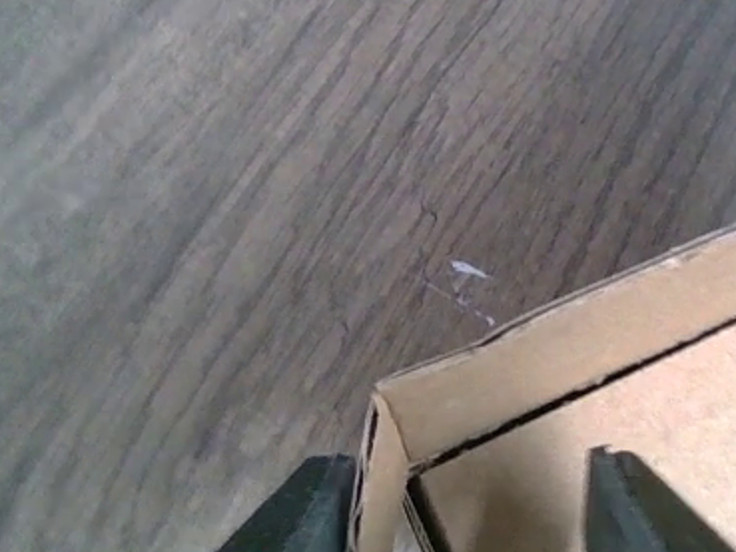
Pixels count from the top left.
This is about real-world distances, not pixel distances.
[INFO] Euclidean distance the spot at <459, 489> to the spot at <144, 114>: 199 millimetres
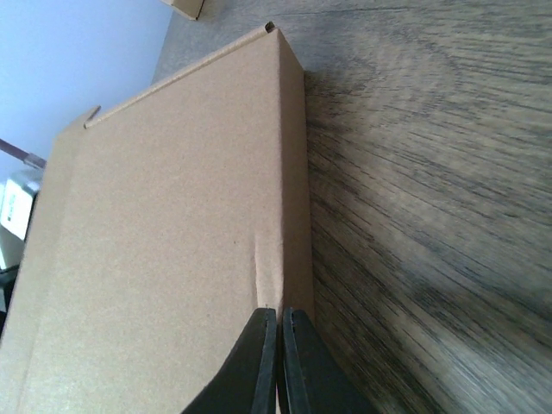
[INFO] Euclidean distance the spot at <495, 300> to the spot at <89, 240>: 187 millimetres
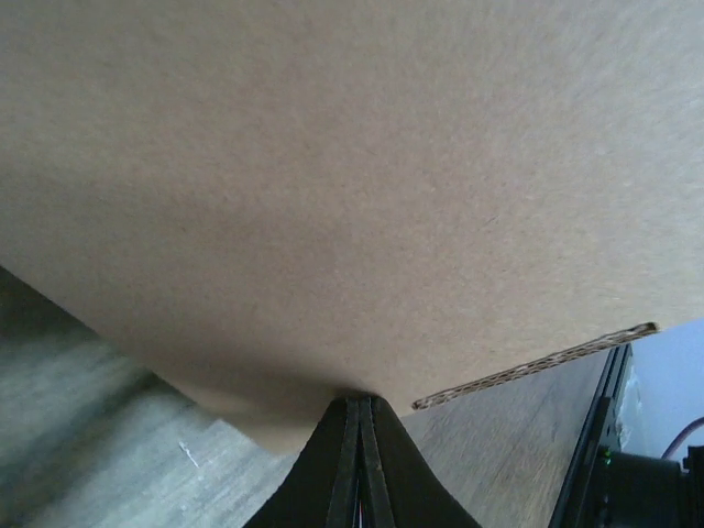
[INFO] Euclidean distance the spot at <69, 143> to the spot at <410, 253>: 56 millimetres
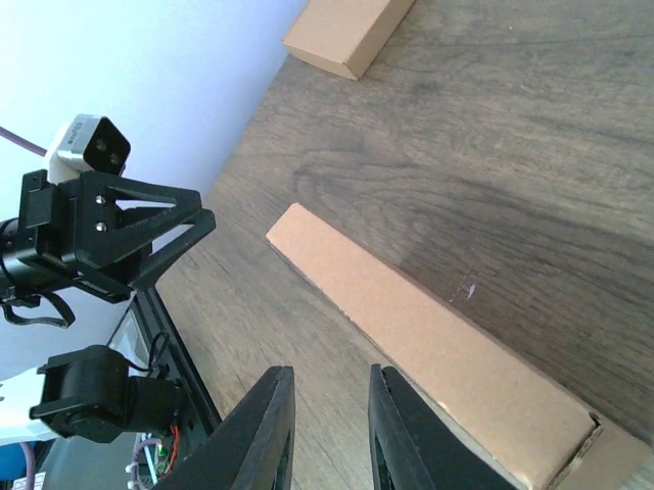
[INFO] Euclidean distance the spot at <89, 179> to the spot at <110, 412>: 272 millimetres
